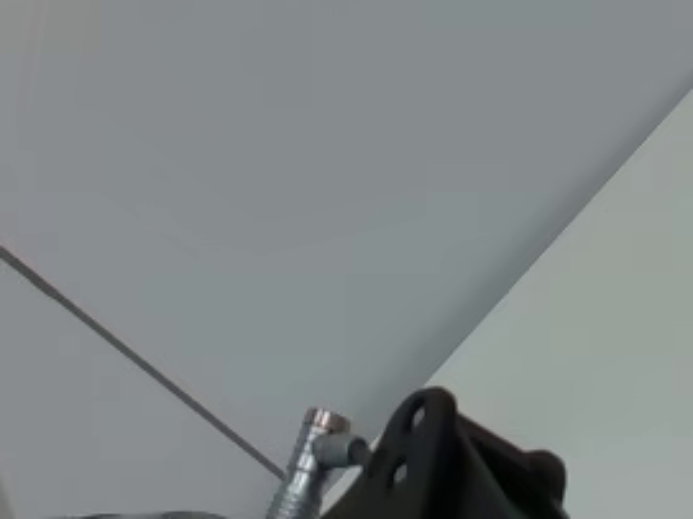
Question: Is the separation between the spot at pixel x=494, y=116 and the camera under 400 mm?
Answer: no

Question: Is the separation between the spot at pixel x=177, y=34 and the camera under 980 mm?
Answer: yes

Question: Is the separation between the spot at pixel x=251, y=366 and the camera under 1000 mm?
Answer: yes

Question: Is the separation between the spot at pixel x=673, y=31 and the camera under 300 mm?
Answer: no

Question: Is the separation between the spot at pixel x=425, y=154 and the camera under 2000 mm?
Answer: yes

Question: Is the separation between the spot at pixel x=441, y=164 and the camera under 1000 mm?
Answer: yes

